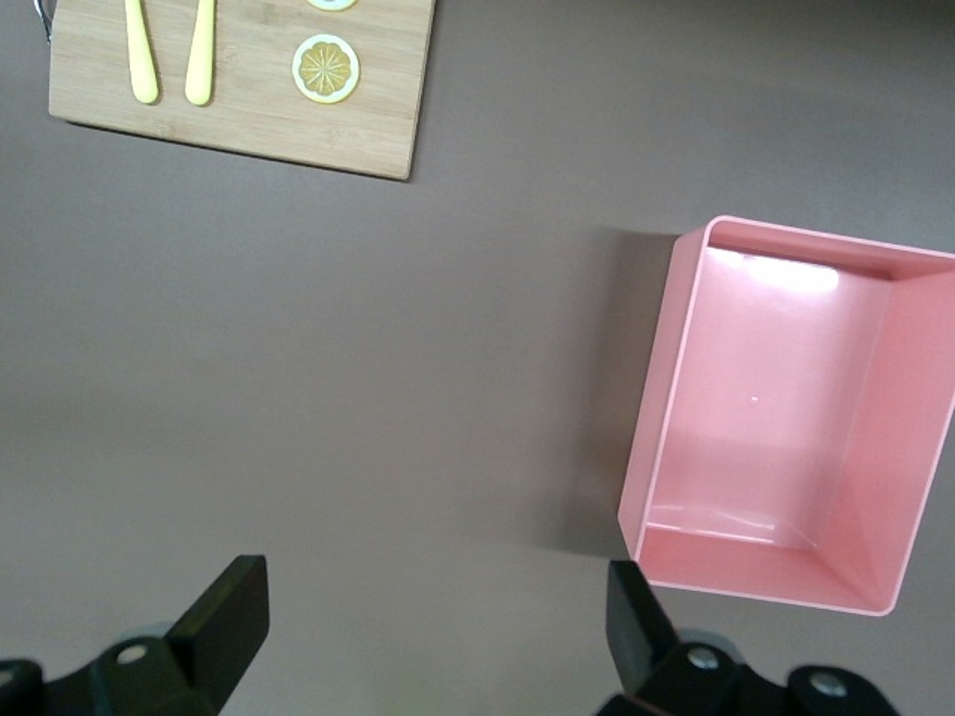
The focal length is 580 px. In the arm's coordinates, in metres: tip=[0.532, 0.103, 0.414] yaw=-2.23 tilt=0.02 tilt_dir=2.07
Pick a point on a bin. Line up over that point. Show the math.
Bin: at (672, 388)
Where the gripper would land: (469, 363)
Gap right in the image: about 0.171 m
Gap up in the image: about -0.010 m
Image right, in the arm's axes = (cos(yaw), sin(yaw)) = (cos(-2.23), sin(-2.23)) = (-0.612, -0.790)
Image up, in the arm's axes = (-sin(yaw), cos(yaw)) = (0.790, -0.612)
Move = gap right * image right + gap up * image up = 0.171 * (-0.612, -0.790) + (-0.010) * (0.790, -0.612) = (-0.113, -0.129) m
Goal = tip + move = (0.532, 0.103) + (-0.113, -0.129) = (0.419, -0.026) m
Length of the move = sqrt((-0.113)^2 + (-0.129)^2) = 0.171 m
Already lined up (within 0.02 m)? 0.171 >= 0.02, so no
